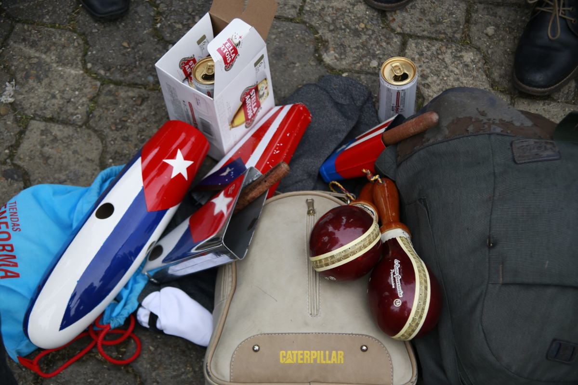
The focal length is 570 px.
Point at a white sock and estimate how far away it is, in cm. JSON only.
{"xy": [177, 315], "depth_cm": 89.7}
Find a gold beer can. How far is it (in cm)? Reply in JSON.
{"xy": [397, 88], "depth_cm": 99.0}
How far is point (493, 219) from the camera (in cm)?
74.6
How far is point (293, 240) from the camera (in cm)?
84.9
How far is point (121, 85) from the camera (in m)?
1.116
